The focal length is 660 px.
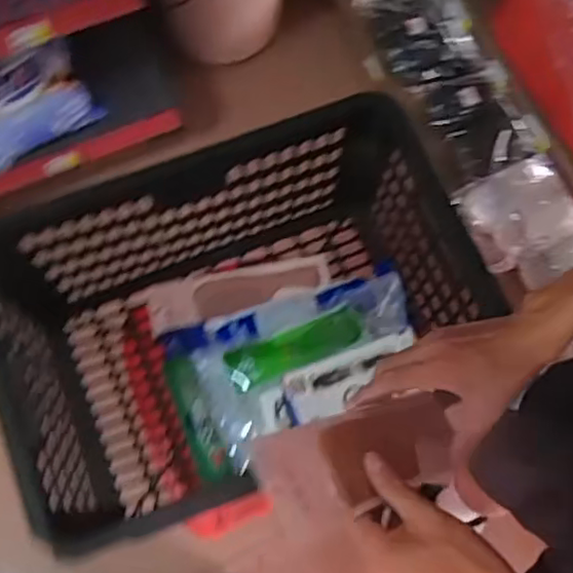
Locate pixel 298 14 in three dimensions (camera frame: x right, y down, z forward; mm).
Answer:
(28, -625, 1543)

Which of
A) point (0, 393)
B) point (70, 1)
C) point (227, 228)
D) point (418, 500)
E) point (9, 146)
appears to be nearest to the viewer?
point (418, 500)

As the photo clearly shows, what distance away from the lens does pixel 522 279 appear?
1.215 m

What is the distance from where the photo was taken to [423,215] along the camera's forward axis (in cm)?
75.7

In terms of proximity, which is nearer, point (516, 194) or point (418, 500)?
point (418, 500)

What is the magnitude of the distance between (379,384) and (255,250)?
47.9cm

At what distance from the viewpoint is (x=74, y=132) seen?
4.455ft

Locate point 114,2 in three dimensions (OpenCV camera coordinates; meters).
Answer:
(-0.290, -0.479, 1.137)

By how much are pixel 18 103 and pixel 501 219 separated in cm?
93.8

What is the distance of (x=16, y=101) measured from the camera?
1.294 metres

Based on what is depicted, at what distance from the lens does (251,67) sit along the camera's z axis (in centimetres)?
154.5

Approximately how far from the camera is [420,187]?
29.39 inches

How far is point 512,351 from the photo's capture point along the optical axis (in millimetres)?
498

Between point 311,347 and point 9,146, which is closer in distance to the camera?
point 311,347

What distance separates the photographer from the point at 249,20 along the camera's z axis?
147.8cm

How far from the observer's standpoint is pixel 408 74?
1.365m

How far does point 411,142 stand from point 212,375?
1.170 ft

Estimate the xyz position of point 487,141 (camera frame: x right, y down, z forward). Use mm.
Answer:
(392, -283, 1295)

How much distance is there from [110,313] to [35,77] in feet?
2.090

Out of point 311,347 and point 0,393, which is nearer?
point 0,393

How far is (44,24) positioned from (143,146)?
1.104ft

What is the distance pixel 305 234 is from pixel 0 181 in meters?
0.739

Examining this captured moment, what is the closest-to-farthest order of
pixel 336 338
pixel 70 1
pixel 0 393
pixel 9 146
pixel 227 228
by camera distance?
1. pixel 0 393
2. pixel 336 338
3. pixel 227 228
4. pixel 70 1
5. pixel 9 146
